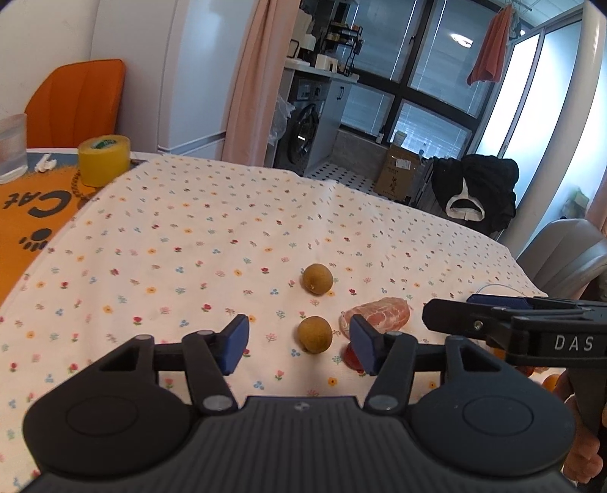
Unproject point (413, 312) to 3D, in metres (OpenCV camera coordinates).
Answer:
(0.112, 0.058, 0.263)

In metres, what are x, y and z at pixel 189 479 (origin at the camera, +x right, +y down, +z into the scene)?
(-0.020, 0.040, 0.035)

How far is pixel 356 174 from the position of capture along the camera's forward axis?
2.658 metres

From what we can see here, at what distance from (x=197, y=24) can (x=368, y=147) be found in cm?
216.7

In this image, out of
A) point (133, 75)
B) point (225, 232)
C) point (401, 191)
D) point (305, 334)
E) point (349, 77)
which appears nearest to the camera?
point (305, 334)

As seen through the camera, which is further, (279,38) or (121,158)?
(279,38)

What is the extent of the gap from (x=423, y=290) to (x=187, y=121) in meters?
0.851

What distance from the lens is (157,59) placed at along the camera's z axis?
1.995ft

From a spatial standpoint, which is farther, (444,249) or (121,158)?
(444,249)

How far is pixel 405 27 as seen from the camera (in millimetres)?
1865

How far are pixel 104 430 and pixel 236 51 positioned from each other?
1.094 meters

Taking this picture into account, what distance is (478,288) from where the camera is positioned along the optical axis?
0.330m

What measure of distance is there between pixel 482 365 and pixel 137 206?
32.5 cm

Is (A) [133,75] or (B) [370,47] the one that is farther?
(B) [370,47]

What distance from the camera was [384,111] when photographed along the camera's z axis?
2389mm

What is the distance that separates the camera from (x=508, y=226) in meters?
1.069

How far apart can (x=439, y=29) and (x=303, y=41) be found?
1.406 metres

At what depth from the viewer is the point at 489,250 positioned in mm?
445

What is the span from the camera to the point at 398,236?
382 millimetres

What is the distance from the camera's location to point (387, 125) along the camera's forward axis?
242.1 centimetres

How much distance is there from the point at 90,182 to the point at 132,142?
62.4 centimetres

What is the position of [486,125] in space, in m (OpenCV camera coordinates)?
(1.610, -1.118, 1.883)

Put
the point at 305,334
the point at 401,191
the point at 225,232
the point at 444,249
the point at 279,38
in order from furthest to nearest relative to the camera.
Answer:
the point at 401,191 → the point at 279,38 → the point at 444,249 → the point at 225,232 → the point at 305,334
